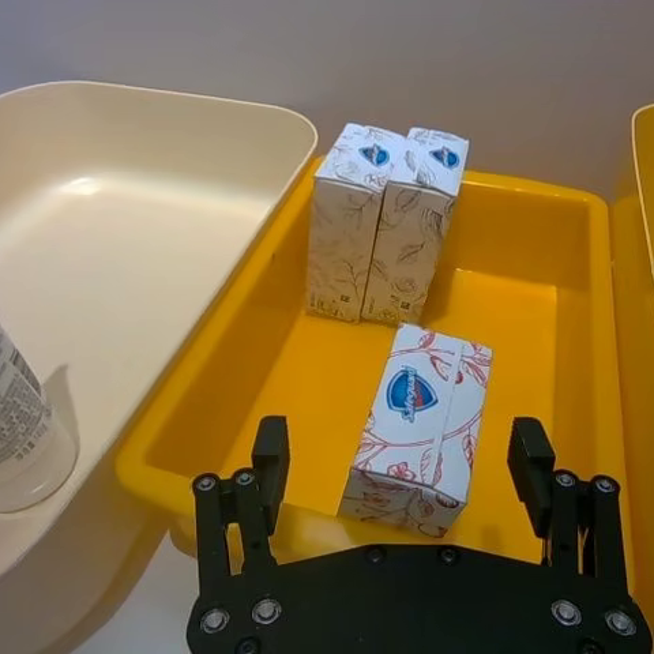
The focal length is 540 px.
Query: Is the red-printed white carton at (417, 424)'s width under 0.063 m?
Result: yes
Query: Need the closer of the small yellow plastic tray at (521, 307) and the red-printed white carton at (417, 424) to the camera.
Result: the red-printed white carton
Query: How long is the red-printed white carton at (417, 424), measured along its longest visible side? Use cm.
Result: approx. 6.5 cm
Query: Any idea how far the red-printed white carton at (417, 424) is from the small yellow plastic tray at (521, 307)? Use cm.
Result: approx. 20.6 cm
